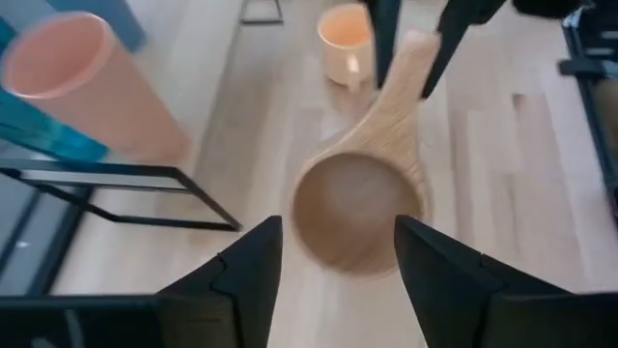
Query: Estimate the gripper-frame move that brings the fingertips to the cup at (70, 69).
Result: I'd say 0.200 m to the left, 0.052 m up and 0.159 m forward.
